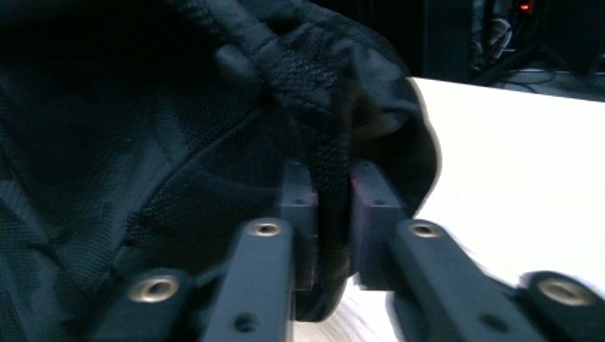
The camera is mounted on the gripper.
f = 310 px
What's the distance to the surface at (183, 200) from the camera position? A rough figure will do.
roughly 13 centimeters
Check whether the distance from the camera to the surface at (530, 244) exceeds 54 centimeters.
no
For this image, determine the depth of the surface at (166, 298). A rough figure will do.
roughly 6 centimeters
